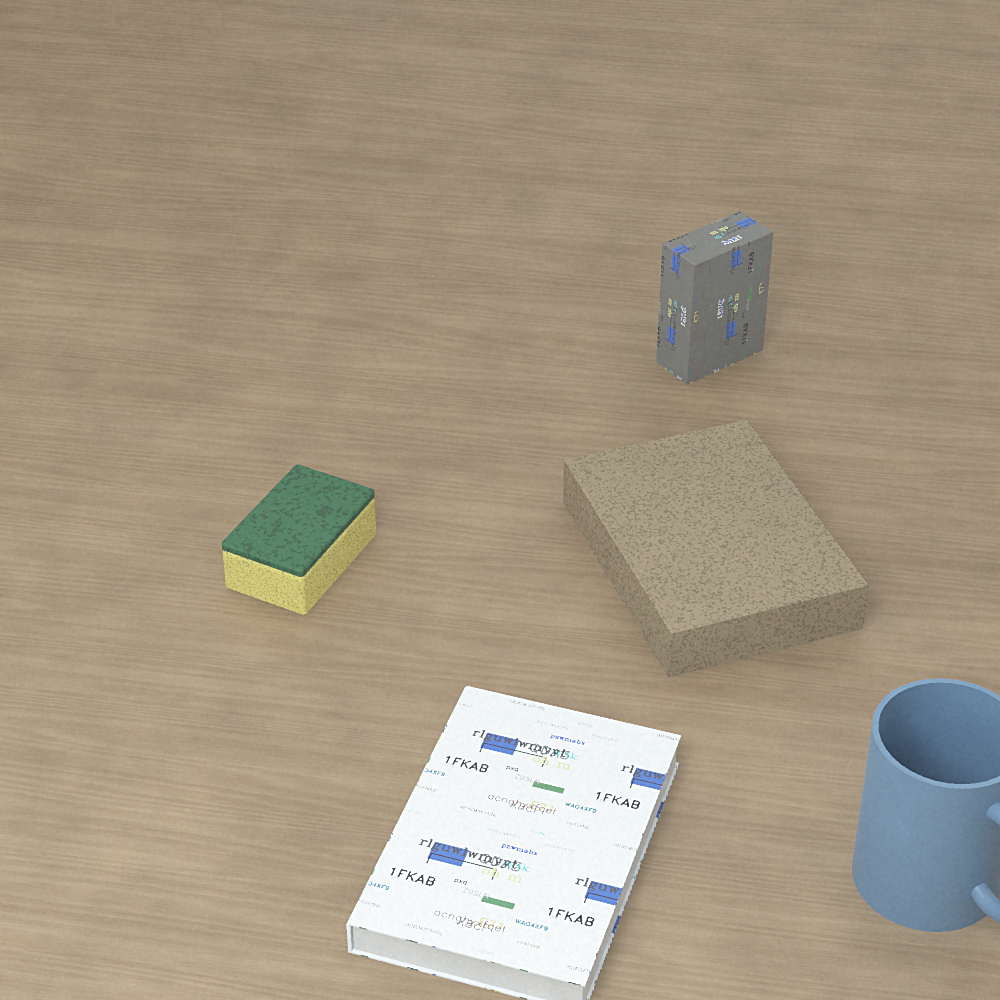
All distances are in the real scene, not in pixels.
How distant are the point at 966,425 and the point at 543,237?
352 mm

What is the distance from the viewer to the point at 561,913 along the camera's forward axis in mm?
1137

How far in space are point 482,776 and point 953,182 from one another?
2.390ft

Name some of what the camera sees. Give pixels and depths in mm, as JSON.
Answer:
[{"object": "sponge", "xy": [299, 538], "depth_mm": 1341}]

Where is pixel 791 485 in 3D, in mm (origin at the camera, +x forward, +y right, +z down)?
(1381, 175, -9)

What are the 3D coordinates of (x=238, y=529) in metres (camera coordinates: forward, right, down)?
(1.348, -0.153, 0.017)

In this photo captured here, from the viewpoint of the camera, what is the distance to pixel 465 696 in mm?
1258

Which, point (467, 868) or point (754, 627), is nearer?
point (467, 868)

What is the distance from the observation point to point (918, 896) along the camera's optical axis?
1143 mm

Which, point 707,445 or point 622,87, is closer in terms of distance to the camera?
point 707,445

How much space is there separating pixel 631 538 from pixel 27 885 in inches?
15.70

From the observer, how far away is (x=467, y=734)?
1.235m

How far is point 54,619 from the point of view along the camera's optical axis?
1.340 m

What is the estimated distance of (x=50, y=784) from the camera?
1.236m

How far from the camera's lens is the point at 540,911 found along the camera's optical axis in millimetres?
1138

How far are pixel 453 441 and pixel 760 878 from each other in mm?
405

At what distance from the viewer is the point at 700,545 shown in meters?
1.338
